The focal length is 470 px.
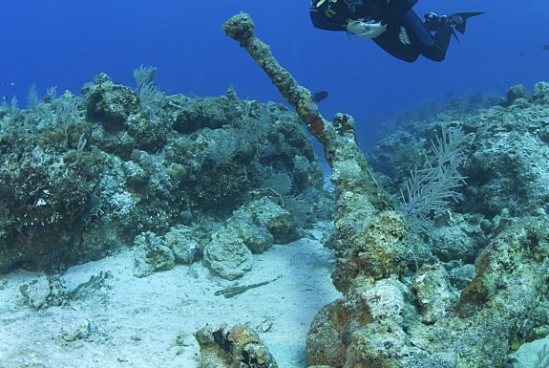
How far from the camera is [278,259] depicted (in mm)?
5946

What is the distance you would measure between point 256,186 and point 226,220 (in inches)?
28.7

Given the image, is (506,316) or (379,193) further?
(379,193)

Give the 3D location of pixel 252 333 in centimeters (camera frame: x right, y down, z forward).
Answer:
(-15, 113, 369)

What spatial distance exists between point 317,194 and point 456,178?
2848mm

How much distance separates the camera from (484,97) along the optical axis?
70.4 feet

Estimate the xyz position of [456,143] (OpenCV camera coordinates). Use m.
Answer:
(2.16, -0.47, 5.35)

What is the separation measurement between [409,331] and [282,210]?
3.42 metres

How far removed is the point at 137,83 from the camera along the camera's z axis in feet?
25.2

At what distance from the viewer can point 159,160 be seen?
640 centimetres

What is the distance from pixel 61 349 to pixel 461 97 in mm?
23337

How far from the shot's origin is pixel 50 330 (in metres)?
4.56

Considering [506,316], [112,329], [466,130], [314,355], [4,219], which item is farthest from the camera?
[466,130]

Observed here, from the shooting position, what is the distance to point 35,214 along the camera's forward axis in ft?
18.0

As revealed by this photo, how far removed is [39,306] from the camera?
4934 mm

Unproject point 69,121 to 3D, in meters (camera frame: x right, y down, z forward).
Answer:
(-2.42, -0.75, 6.08)

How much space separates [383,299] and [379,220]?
0.74m

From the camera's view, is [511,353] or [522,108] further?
[522,108]

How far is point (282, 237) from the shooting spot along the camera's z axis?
20.9 ft

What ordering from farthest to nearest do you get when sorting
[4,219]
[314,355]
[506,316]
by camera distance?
[4,219] > [314,355] > [506,316]

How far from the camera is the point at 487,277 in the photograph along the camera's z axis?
3146 millimetres

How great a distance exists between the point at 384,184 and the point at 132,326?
406cm

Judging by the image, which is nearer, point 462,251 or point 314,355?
point 314,355
